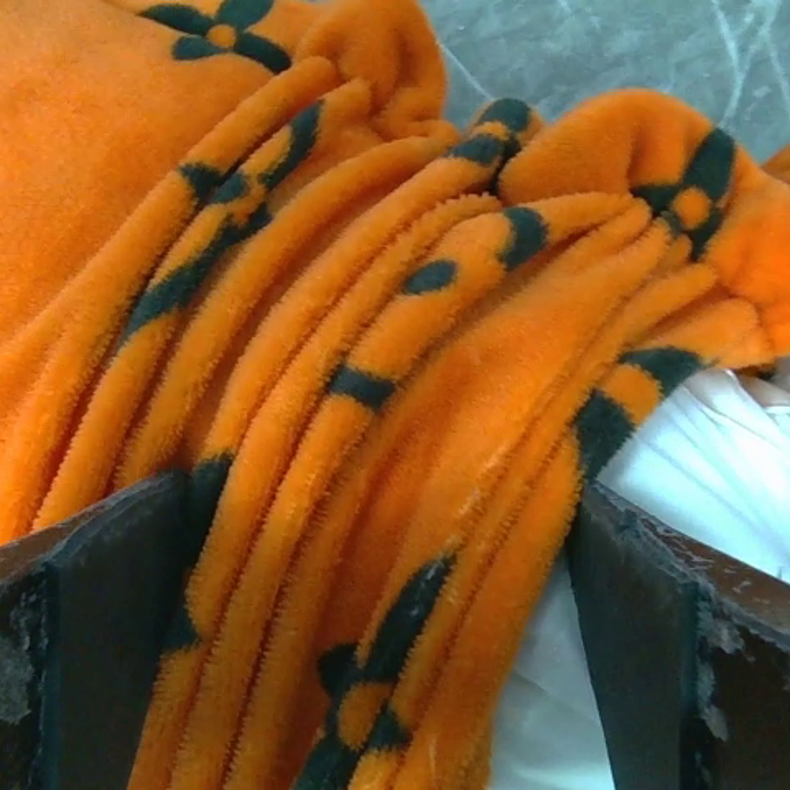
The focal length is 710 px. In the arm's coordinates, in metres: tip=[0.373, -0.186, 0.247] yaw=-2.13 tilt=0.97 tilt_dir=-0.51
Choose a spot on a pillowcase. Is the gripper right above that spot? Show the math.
Pillowcase: pixel (367, 412)
Going straight down, the gripper lands at: (375, 482)
Error right in the image ≈ 0.001 m
Error up in the image ≈ 0.014 m
Image right, in the arm's axes = (cos(yaw), sin(yaw)) = (cos(-2.13), sin(-2.13)) = (-0.531, -0.848)
Image up, in the arm's axes = (-sin(yaw), cos(yaw)) = (0.848, -0.531)
Move = error right × image right + error up × image up = 0.001 × (-0.531, -0.848) + 0.014 × (0.848, -0.531) = (0.011, -0.008) m
New position = tip + move = (0.373, -0.186) + (0.011, -0.008) = (0.384, -0.194) m
Length of the move = √(0.011² + (-0.008)²) = 0.014 m
Lined up (within 0.02 m)? 0.014 < 0.02, so yes
